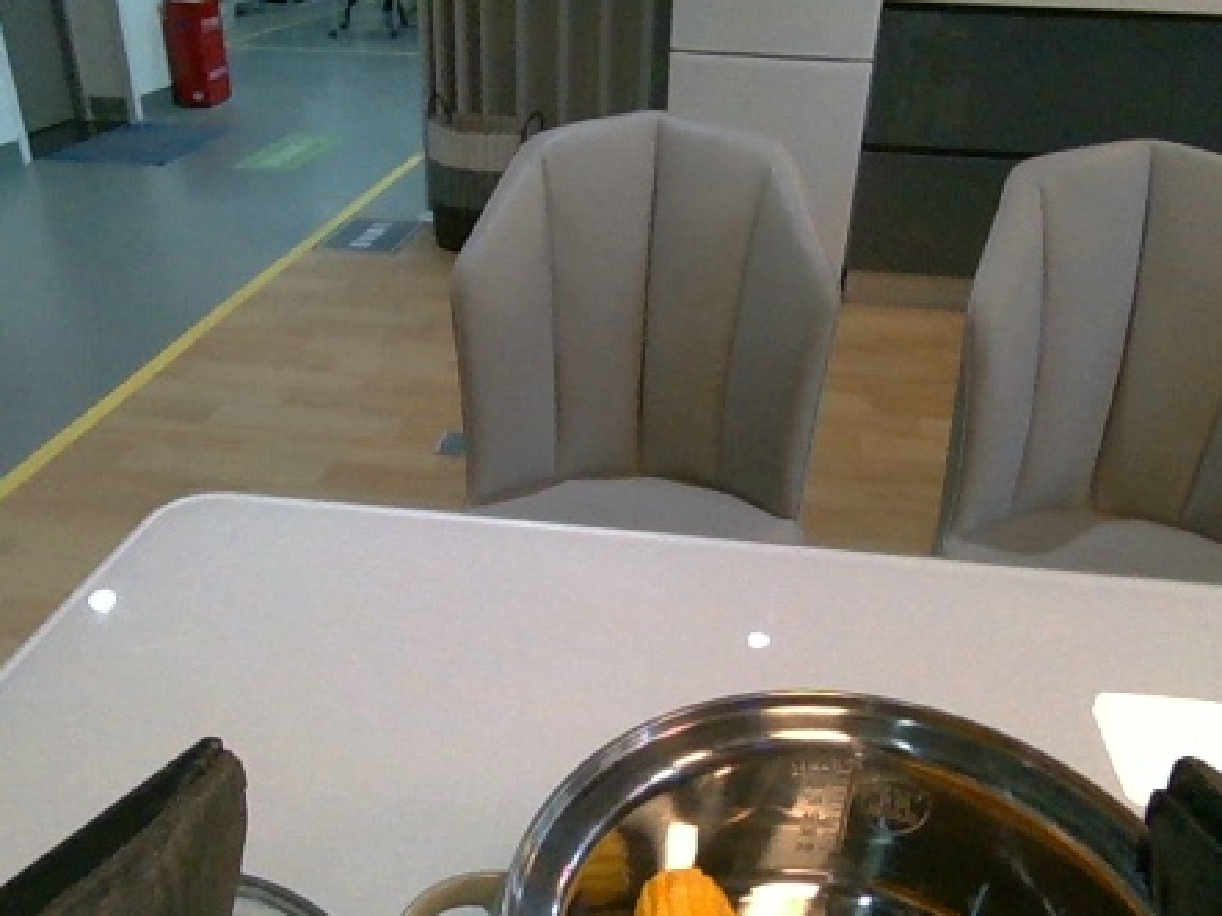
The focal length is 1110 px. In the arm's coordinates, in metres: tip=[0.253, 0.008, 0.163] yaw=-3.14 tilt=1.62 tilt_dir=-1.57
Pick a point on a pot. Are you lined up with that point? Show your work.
Pot: pixel (870, 815)
Going straight down, the gripper lands: below the image
Error right in the image ≈ 0.108 m
Error up in the image ≈ 0.255 m
Image right, in the arm's axes = (cos(yaw), sin(yaw)) = (cos(-3.14), sin(-3.14)) = (-1.000, -0.002)
Image up, in the arm's axes = (-sin(yaw), cos(yaw)) = (0.002, -1.000)
Move = error right × image right + error up × image up = 0.108 × (-1.000, -0.002) + 0.255 × (0.002, -1.000) = (-0.107, -0.255) m
New position = tip + move = (0.253, 0.008) + (-0.107, -0.255) = (0.146, -0.247) m
Distance to move = √((-0.107)² + (-0.255)²) = 0.277 m
Lined up (within 0.02 m)? 0.277 ≥ 0.02, so no
